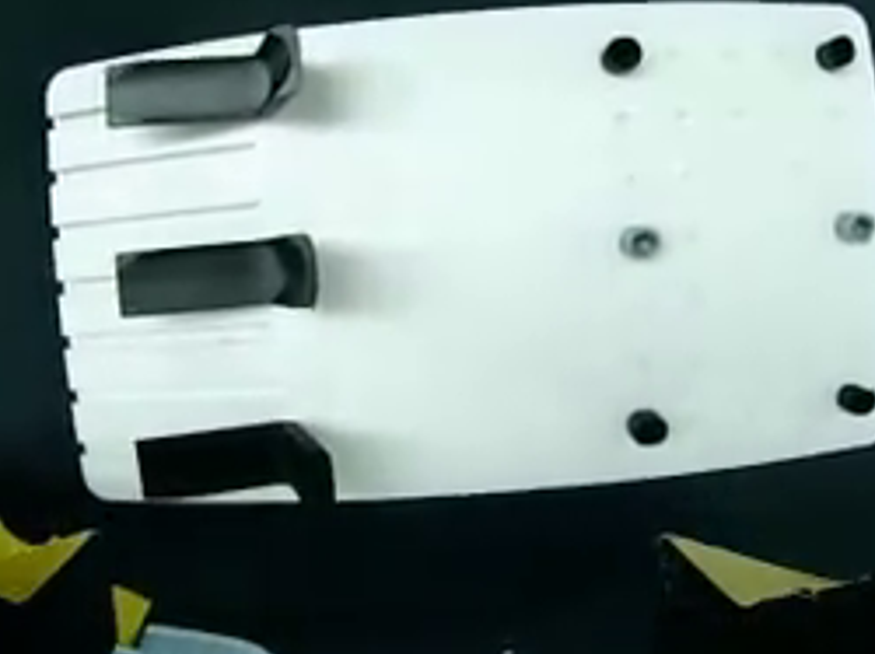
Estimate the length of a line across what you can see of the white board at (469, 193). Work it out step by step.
Physical span ≈ 15.9 cm
Endpoints: (456, 14), (491, 492)
Apparent span = √((491 - 456)² + (492 - 14)²) = 479 px
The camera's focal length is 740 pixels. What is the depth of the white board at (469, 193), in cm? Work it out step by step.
Depth = focal length × physical span / apparent span = 740 × 15.9 / 479 = 24.6 cm
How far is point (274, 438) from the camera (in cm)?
22.4
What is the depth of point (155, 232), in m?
0.245
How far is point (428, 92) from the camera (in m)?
0.232
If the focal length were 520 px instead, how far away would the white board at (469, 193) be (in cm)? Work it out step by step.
Depth = focal length × physical span / apparent span = 520 × 15.9 / 479 = 17.3 cm
